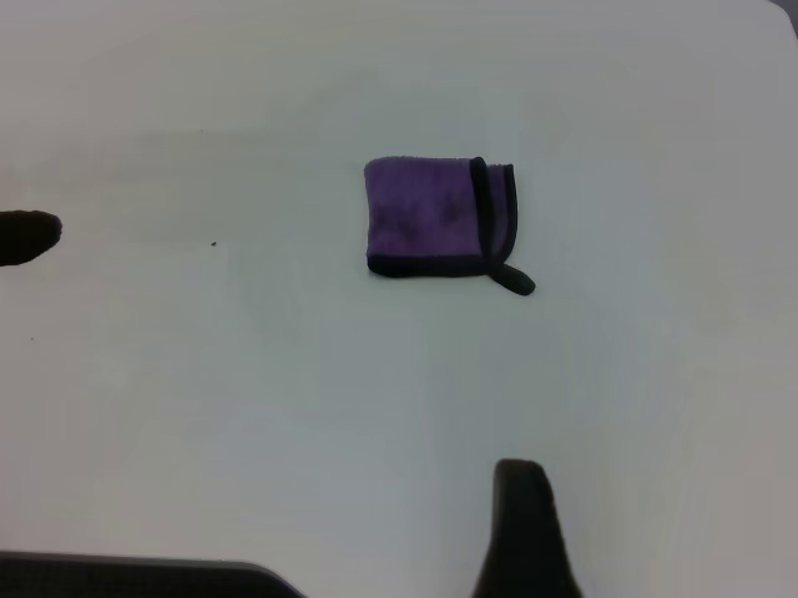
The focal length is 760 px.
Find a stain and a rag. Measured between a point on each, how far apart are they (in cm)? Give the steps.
Stain: pixel (25, 237), depth ≈ 60.1 cm
Rag: pixel (437, 214), depth ≈ 59.6 cm
Offset in the image plane ≈ 32.4 cm
Depth offset = 60.1 − 59.6 = 0.5 cm
Straight-line distance = √(offset in the image plane² + depth offset²) = √(32.4² + 0.5²) = 32.4 cm
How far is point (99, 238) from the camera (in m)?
0.600
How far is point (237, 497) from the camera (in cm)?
48.4
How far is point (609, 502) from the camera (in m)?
0.479
